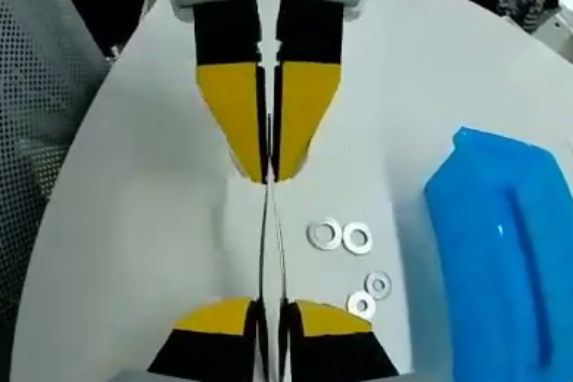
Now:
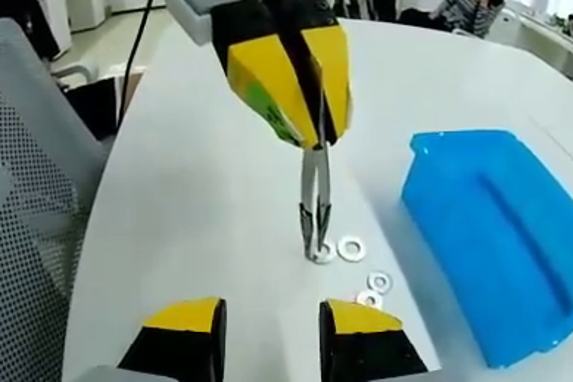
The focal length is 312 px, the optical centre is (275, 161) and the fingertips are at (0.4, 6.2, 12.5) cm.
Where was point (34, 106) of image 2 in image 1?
[35, 11]
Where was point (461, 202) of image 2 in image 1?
[484, 216]
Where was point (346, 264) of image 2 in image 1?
[348, 256]
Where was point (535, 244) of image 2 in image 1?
[539, 285]
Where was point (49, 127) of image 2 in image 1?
[49, 34]
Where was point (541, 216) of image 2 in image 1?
[554, 256]
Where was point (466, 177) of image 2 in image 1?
[496, 190]
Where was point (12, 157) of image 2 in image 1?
[6, 58]
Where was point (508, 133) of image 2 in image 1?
[550, 155]
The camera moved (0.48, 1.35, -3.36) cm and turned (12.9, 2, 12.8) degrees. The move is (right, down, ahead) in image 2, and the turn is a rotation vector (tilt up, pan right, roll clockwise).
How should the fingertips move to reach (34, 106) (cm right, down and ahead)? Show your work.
In image 1: (35, 11)
Lens distortion: too large to triangulate
Depth by eye ≈ 19.0 cm
Right of the camera ≈ -19.1 cm
Down from the camera ≈ -4.3 cm
From the fingertips = (right, down, depth) − fingertips = (-19.1, -4.3, 19.0) − (0.4, 6.2, 12.5) = (-19.5, -10.5, 6.5) cm
Would closing now pinch that exact spot? no
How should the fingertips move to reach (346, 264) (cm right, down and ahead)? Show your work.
In image 1: (348, 256)
Lens distortion: small
With the camera's turn undone = (348, 256) rotated by (-12.9, -2, -12.8) degrees = (372, 318)
Parallax in y = 318 − 264 = 54 px
Pixels from centre = 318 − 161 = 157 px
Depth = (focal length × move down − pixels from centre × move ahead) / parallax = (312 × 1.35 − 157 × (-3.36)) / 54 = (421.2 − (-527.52)) / 54 = 948.72 / 54 = 17.6 cm
Right of the camera ≈ 4.3 cm
Down from the camera ≈ 6.2 cm
From the fingertips = (right, down, depth) − fingertips = (4.3, 6.2, 17.6) − (0.4, 6.2, 12.5) = (3.9, 0.0, 5.1) cm
Would closing now pinch that exact spot? no
